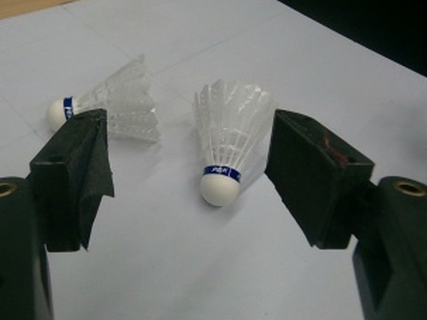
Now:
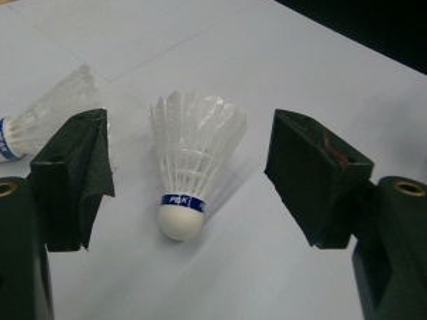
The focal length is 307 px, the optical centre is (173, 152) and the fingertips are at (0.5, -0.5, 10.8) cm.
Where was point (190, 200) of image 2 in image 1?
[230, 171]
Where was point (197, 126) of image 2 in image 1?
[238, 109]
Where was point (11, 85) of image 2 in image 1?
[69, 73]
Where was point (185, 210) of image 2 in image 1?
[225, 179]
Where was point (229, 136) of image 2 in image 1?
[264, 119]
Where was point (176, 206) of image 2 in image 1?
[217, 175]
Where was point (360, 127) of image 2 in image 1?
[375, 127]
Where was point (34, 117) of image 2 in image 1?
[94, 98]
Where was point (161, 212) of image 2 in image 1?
[203, 181]
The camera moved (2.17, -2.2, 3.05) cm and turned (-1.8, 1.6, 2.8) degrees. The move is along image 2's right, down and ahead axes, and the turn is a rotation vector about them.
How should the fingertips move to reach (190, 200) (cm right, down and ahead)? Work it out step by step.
In image 1: (230, 171)
Lens distortion: small
With the camera's turn undone = (230, 171) rotated by (1.8, -1.6, -2.8) degrees = (222, 159)
Disparity in y = 159 - 200 = -41 px
Pixels from centre = 159 - 152 = 7 px
Depth = (focal length * move down - pixels from centre * move ahead) / disparity = (307 * (-2.2) - 7 * 3.05) / (-41) = (-675.4 - 21.35) / (-41) = -696.75 / (-41) = 17.0 cm
Right of the camera = (x - centre x) * depth / focal length = (190 - 173) * 17.0 / 307 = 0.9 cm
Down from the camera = (y - centre y) * depth / focal length = (200 - 152) * 17.0 / 307 = 2.7 cm
Offset = (right, down, depth) - fingertips = (0.9, 2.7, 17.0) - (0.5, -0.5, 10.8) = (0.4, 3.2, 6.2) cm
Between the fingers? no
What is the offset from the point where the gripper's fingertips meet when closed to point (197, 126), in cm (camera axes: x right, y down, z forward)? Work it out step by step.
In image 1: (238, 109)
Lens distortion: small
With the camera's turn undone = (238, 109) rotated by (1.8, -1.6, -2.8) degrees = (227, 96)
Disparity in x = 227 - 197 = 30 px
Pixels from centre = 227 - 173 = 54 px
Depth = (focal length * move right - pixels from centre * move ahead) / disparity = (307 * 2.17 - 54 * 3.05) / 30 = (666.19 - 164.7) / 30 = 501.49 / 30 = 16.7 cm
Right of the camera = (x - centre x) * depth / focal length = (197 - 173) * 16.7 / 307 = 1.3 cm
Down from the camera = (y - centre y) * depth / focal length = (126 - 152) * 16.7 / 307 = -1.4 cm
Offset = (right, down, depth) - fingertips = (1.3, -1.4, 16.7) - (0.5, -0.5, 10.8) = (0.8, -0.9, 5.9) cm
Between the fingers? no
